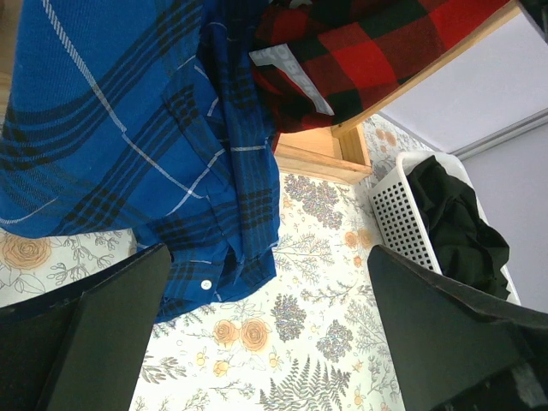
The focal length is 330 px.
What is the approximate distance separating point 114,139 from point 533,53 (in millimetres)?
831

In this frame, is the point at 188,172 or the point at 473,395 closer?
the point at 473,395

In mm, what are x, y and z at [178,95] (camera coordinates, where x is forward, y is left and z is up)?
(273, 80, 94)

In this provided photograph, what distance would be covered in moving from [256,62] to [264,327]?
31.0 centimetres

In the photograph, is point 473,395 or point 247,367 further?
point 247,367

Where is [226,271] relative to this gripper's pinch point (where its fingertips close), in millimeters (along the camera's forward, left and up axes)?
(260, 57, -57)

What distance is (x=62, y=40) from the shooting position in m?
0.119

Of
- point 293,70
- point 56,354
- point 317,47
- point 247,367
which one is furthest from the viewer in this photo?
point 247,367

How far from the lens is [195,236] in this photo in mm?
341

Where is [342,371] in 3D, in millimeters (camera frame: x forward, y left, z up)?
(472, -94, -230)

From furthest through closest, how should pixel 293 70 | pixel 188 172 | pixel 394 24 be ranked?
1. pixel 188 172
2. pixel 293 70
3. pixel 394 24

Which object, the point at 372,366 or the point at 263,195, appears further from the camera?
the point at 372,366

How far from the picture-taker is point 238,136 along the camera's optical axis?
1.041 ft

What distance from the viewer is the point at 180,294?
36.6 cm

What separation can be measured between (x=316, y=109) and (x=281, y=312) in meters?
0.272

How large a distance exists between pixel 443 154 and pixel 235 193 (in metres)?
0.551

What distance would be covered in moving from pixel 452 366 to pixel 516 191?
0.939 metres

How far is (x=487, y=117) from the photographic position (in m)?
0.847

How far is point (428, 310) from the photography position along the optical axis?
9.4cm

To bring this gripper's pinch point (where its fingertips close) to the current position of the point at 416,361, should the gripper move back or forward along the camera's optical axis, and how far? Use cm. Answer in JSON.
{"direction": "back", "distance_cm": 4.7}

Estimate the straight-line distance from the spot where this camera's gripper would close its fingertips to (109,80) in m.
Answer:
0.107

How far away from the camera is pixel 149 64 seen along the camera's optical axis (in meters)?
0.177

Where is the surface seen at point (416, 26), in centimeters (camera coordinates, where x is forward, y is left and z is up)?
(19.9, -8.5, 11.1)

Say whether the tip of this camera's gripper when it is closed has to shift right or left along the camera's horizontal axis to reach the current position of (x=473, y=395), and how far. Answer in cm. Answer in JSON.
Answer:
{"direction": "right", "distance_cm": 4.8}

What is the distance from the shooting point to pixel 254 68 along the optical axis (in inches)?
12.55

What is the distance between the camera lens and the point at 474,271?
21.52 inches

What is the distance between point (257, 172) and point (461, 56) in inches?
23.87
